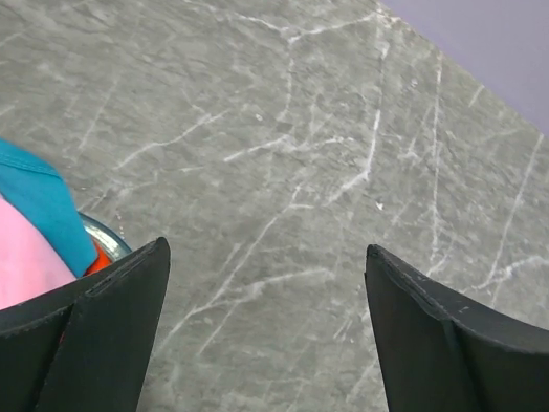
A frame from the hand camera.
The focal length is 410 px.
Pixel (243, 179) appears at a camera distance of 419 millimetres.
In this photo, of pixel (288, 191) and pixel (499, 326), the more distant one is pixel (288, 191).
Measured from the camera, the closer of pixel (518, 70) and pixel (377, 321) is pixel (377, 321).
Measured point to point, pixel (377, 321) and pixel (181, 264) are 267 millimetres apart.
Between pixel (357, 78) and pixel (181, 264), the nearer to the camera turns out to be pixel (181, 264).
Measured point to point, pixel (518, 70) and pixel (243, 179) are 466 millimetres apart.
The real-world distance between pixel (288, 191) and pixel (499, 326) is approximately 365 millimetres.
